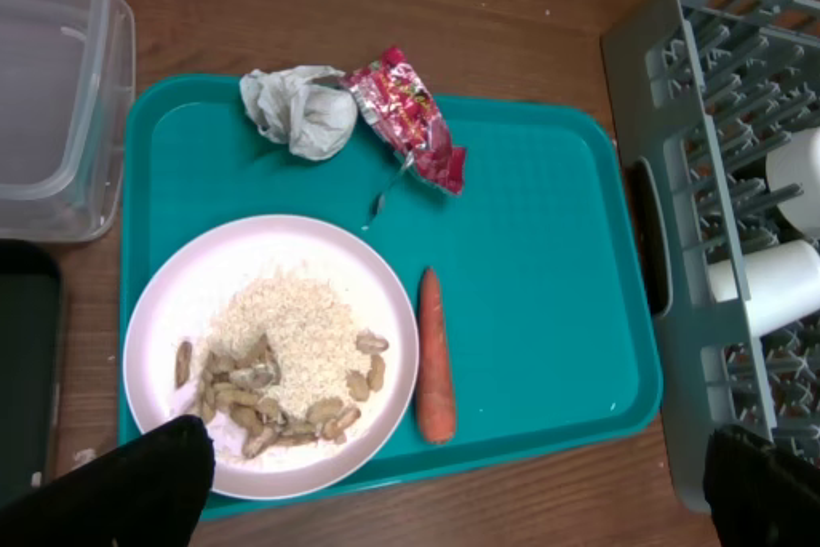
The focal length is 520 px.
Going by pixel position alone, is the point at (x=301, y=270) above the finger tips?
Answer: yes
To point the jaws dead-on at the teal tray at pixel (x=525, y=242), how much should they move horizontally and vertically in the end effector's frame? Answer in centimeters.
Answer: 5.7 cm right, then 11.6 cm down
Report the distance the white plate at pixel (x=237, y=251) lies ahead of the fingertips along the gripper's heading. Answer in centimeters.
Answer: 25.3 cm
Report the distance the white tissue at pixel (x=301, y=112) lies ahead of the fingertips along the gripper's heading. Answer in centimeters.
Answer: 29.6 cm
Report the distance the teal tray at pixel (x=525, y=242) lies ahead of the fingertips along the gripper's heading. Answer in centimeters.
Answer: 35.1 cm
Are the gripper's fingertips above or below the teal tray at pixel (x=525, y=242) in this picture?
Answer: below
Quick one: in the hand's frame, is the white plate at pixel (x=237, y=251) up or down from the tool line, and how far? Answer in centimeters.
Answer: 8.0 cm down
